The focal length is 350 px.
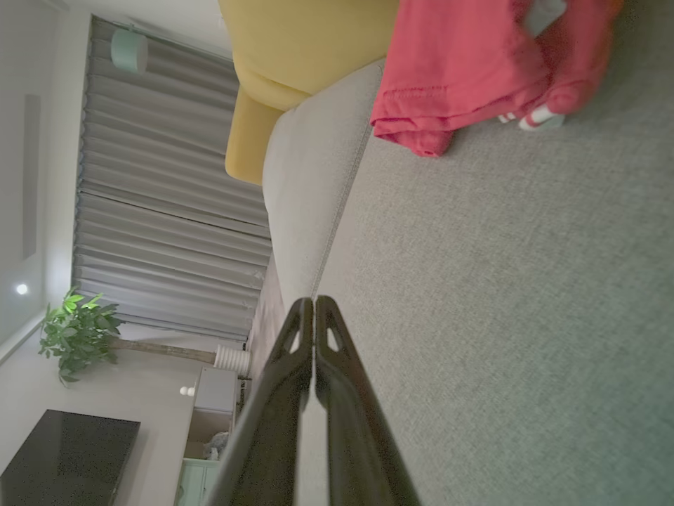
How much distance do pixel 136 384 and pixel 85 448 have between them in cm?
78.2

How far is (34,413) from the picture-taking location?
2355 mm

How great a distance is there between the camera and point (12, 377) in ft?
8.449

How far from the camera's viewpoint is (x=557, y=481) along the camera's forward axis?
0.121 m

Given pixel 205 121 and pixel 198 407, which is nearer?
pixel 198 407

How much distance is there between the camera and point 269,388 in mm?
69

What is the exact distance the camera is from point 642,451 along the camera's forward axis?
0.339ft

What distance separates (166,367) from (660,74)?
3790mm

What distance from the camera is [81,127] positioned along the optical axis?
10.032 feet

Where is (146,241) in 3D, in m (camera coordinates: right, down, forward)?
(-2.012, -0.127, 3.525)

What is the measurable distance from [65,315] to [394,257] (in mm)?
3656

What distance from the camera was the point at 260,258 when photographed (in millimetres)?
3857

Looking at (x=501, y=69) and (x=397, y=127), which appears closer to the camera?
(x=501, y=69)

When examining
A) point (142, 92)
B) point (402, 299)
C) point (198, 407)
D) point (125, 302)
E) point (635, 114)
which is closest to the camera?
point (635, 114)

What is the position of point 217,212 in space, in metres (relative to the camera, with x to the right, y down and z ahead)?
(-1.259, -0.425, 3.600)

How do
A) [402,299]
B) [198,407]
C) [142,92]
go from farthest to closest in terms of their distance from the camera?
[142,92]
[198,407]
[402,299]

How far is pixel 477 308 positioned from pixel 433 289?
0.035 metres

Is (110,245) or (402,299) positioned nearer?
(402,299)

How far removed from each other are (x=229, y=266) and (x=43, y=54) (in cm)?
242.5

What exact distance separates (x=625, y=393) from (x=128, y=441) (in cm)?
308.9

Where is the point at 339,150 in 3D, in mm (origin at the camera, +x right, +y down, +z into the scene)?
(3, -177, 617)

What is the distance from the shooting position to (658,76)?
0.126 meters

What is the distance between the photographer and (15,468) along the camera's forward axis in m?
1.922
